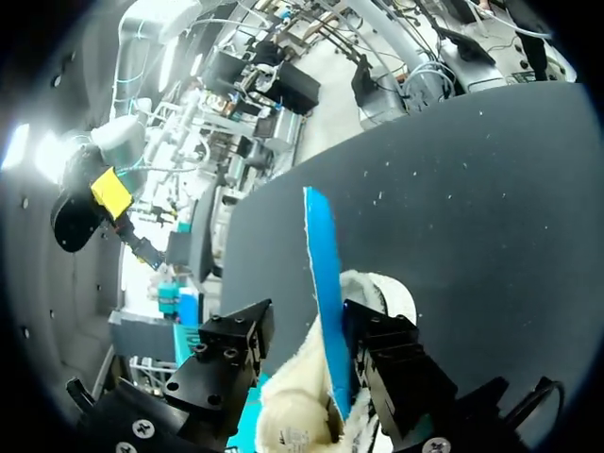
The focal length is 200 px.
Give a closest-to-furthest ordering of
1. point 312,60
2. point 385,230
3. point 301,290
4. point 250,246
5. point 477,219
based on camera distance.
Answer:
1. point 477,219
2. point 385,230
3. point 301,290
4. point 250,246
5. point 312,60

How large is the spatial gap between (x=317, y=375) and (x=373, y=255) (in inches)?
4.97

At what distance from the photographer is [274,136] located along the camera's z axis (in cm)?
169.1

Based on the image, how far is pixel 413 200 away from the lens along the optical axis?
0.555 feet

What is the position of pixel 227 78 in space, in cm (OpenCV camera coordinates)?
(-82.7, -159.1, 149.9)

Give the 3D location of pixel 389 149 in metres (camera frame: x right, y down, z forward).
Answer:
(0.093, -0.093, 0.200)

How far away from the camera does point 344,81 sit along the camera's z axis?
1.531 m

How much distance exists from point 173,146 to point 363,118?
1536 mm

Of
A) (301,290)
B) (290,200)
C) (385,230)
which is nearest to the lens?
(385,230)

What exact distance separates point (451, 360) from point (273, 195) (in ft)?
1.306

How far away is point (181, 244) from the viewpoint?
1.782 meters

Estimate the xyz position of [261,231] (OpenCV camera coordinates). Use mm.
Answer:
(-96, 0, 413)

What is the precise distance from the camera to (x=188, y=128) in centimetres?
139.5

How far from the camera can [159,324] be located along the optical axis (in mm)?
1079

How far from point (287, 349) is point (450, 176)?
12.13 inches

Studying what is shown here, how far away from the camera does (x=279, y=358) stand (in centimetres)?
28.0

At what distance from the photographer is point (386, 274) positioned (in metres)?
0.179

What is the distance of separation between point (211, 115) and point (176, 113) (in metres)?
0.385

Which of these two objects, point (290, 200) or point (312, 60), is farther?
point (312, 60)

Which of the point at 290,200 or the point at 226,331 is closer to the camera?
the point at 226,331

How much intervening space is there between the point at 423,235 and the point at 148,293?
17.701ft

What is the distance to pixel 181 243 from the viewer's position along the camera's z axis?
70.34 inches
